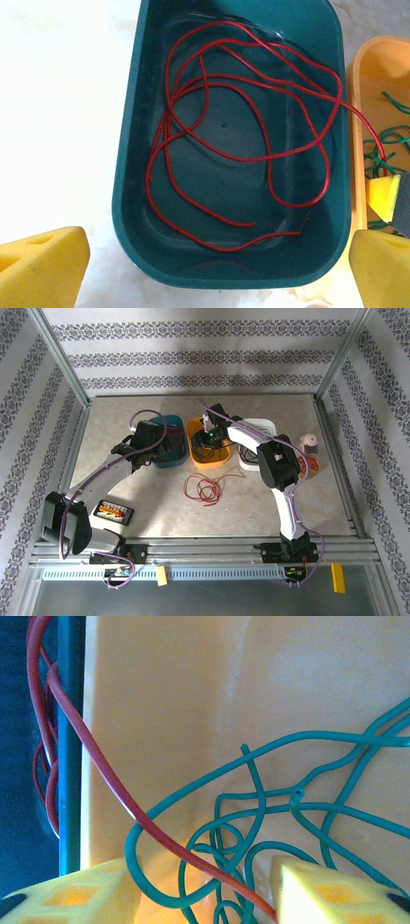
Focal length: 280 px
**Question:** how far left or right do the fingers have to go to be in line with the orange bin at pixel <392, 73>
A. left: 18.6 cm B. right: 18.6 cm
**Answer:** B

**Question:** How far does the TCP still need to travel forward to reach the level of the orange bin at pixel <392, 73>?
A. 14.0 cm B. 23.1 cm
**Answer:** B

